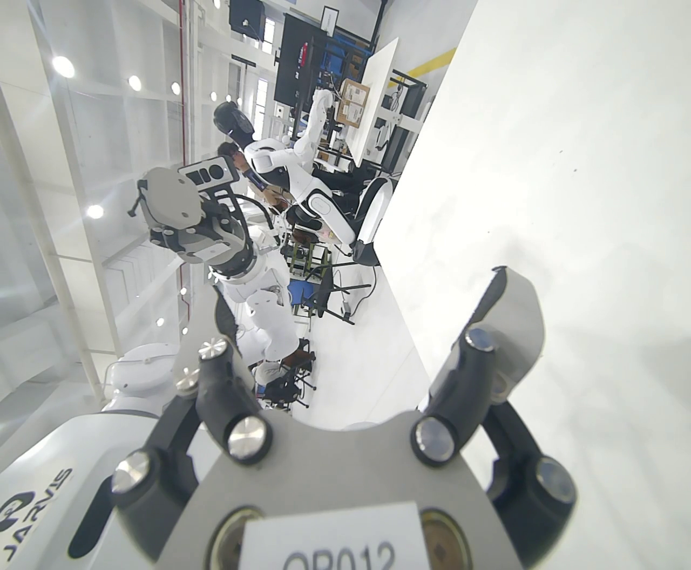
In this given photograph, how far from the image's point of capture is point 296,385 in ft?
13.268

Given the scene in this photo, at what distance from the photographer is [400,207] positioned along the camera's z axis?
1.748 feet

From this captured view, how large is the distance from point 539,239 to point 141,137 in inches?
224.27

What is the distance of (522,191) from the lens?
0.254 metres

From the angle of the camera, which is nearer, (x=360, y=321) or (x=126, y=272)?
(x=360, y=321)

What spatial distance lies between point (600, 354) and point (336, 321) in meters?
3.391

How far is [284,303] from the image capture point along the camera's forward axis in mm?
448

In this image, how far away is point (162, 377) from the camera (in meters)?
0.467

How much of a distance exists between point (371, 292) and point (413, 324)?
2.113 m

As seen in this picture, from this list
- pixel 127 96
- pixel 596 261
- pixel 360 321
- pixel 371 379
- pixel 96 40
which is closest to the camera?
pixel 596 261

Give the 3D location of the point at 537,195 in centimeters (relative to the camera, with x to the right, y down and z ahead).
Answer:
(18.2, -7.5, 23.8)

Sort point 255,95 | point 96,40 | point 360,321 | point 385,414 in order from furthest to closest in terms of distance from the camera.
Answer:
point 255,95
point 96,40
point 360,321
point 385,414

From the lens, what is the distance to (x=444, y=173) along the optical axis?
1.321 ft

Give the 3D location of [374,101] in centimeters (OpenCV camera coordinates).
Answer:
(13.8, -96.2, 135.7)

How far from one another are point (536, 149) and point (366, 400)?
2302 mm

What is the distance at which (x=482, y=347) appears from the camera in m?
0.075

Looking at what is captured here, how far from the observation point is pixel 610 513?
144 millimetres

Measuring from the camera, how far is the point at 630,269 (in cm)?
16.3

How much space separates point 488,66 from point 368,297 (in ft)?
7.343

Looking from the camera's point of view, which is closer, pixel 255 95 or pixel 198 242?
pixel 198 242

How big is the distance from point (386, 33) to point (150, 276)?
5884 mm

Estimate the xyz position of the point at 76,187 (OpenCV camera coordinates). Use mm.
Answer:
(-3421, -1066, 2954)

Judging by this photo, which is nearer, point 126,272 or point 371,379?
point 371,379
